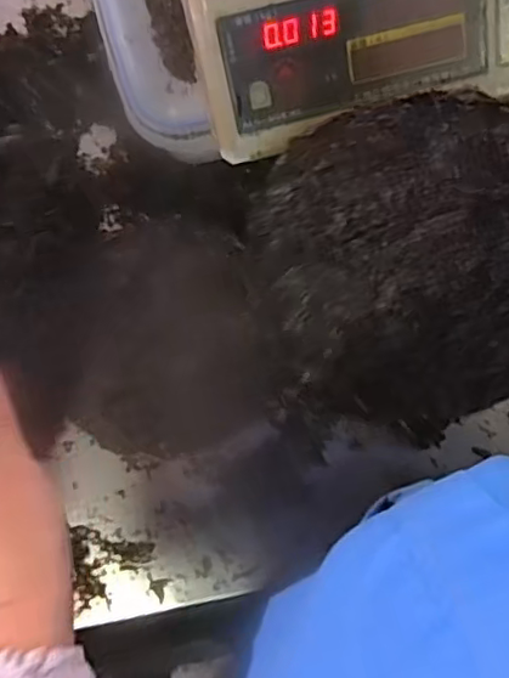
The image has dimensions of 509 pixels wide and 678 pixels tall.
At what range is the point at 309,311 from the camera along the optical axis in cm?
43.7

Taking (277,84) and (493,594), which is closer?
(493,594)

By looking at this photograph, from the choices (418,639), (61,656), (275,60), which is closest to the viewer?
(418,639)

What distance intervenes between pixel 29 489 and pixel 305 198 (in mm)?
215

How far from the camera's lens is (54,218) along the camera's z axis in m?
0.409

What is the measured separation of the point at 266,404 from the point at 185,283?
0.138 m

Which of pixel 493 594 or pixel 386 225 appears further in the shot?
pixel 386 225

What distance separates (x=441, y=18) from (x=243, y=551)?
1.604 feet

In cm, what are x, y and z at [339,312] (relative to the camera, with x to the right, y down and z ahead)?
(5.3, -1.8, 43.1)

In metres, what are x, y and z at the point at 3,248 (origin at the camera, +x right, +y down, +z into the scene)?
(-0.135, -0.049, 0.363)

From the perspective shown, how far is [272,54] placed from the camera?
0.436 m

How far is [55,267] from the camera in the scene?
1.388 ft

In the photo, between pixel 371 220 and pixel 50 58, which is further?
pixel 50 58

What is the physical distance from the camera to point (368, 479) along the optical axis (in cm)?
67.2

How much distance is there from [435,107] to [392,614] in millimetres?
236

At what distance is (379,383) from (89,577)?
1.036ft

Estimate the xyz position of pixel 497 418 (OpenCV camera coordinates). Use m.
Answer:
(0.232, 0.072, 0.681)

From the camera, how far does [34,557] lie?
36.1 centimetres

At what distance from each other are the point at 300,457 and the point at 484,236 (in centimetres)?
34.8

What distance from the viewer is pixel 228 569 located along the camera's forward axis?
0.672 m

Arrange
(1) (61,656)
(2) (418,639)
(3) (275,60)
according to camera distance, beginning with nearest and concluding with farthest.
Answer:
(2) (418,639) < (1) (61,656) < (3) (275,60)

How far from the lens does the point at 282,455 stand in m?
0.674

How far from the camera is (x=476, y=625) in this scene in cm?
25.7
